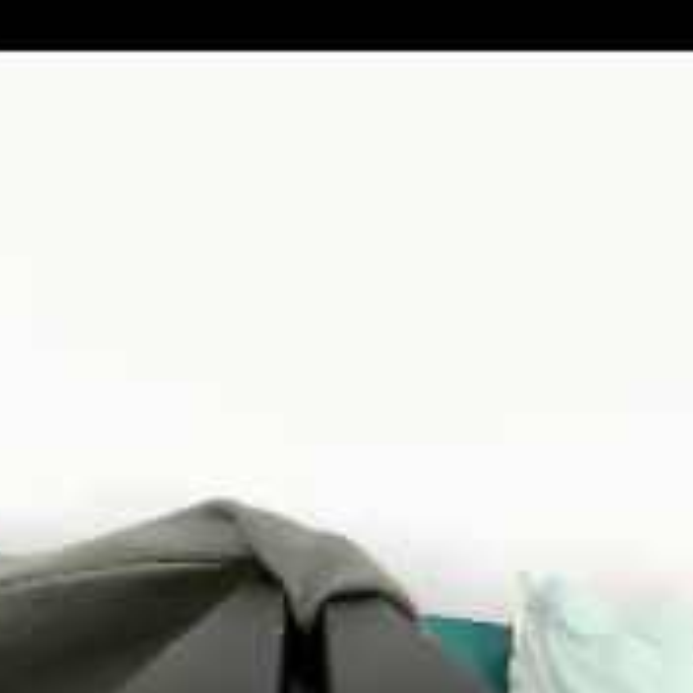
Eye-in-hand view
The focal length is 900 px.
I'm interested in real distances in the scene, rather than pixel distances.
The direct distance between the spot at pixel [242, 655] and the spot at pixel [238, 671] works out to 5 millimeters.
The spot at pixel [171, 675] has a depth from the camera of 107 millimeters.
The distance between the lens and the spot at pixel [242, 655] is 114 millimeters.
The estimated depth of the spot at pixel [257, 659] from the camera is 113 millimeters.
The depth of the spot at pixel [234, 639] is 118 millimeters.
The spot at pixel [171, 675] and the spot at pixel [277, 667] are 14 millimeters apart.
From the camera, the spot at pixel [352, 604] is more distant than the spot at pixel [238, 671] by 27 millimeters.
